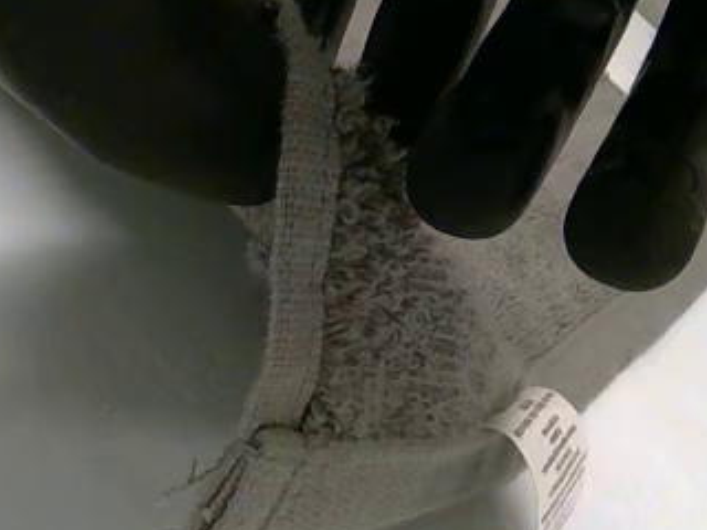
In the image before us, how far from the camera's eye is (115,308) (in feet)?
0.520

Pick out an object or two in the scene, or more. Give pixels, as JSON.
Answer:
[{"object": "white label", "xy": [546, 453]}]

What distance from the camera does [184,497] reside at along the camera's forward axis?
14.0cm

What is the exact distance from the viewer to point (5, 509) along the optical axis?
0.406 ft

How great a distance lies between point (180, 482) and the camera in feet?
0.464

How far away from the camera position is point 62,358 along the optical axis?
14.6 cm

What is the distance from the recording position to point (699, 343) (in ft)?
0.989

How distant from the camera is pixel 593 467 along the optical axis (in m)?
0.216

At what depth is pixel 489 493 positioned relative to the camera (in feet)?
0.606
